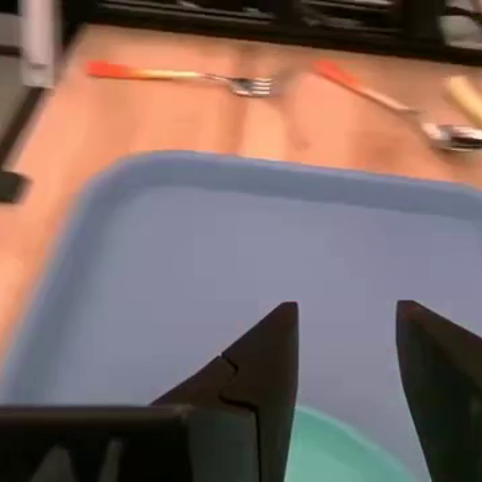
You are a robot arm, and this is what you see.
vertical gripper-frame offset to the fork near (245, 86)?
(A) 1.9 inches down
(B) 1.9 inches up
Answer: B
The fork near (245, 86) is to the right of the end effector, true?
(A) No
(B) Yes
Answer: A
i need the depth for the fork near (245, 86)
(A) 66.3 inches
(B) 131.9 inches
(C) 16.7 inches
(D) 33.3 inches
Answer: C
